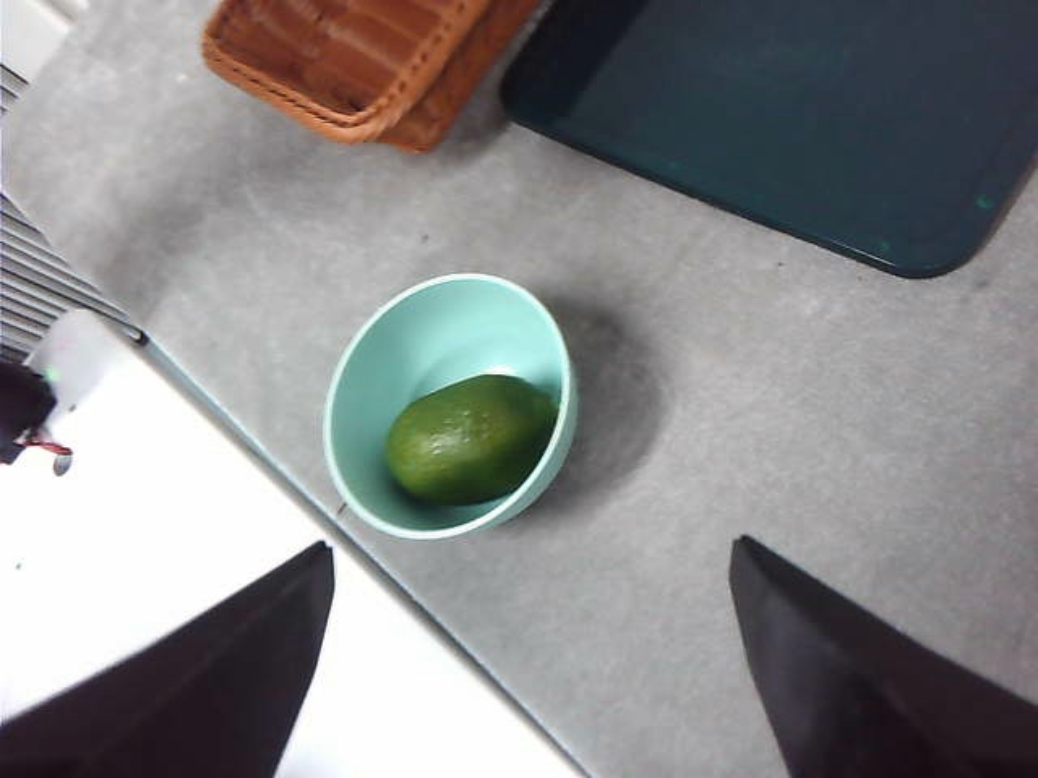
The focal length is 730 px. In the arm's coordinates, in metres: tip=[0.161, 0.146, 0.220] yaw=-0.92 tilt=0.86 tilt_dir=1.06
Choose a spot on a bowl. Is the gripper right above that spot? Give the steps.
Bowl: pixel (424, 344)
Spot straight below the gripper: (744, 641)
Error right in the picture ≈ -0.135 m
Error up in the picture ≈ 0.141 m
Picture right, in the arm's axes = (cos(yaw), sin(yaw)) = (cos(-0.92), sin(-0.92)) = (0.606, -0.796)
Picture up, in the arm's axes = (-sin(yaw), cos(yaw)) = (0.796, 0.606)
Move = error right * picture right + error up * picture up = -0.135 * (0.606, -0.796) + 0.141 * (0.796, 0.606) = (0.030, 0.193) m
Target = tip + move = (0.161, 0.146) + (0.030, 0.193) = (0.191, 0.339) m
Distance to move = sqrt(0.030^2 + 0.193^2) = 0.195 m
Lined up (within 0.02 m)? 0.195 >= 0.02, so no
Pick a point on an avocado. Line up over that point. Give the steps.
Avocado: pixel (471, 436)
Spot straight below the gripper: (744, 641)
Error right in the picture ≈ -0.094 m
Error up in the picture ≈ 0.081 m
Picture right, in the arm's axes = (cos(yaw), sin(yaw)) = (cos(-0.92), sin(-0.92)) = (0.606, -0.796)
Picture up, in the arm's axes = (-sin(yaw), cos(yaw)) = (0.796, 0.606)
Move = error right * picture right + error up * picture up = -0.094 * (0.606, -0.796) + 0.081 * (0.796, 0.606) = (0.008, 0.124) m
Target = tip + move = (0.161, 0.146) + (0.008, 0.124) = (0.169, 0.270) m
Distance to move = sqrt(0.008^2 + 0.124^2) = 0.124 m
Lined up before moving (within 0.02 m)? 0.124 >= 0.02, so no
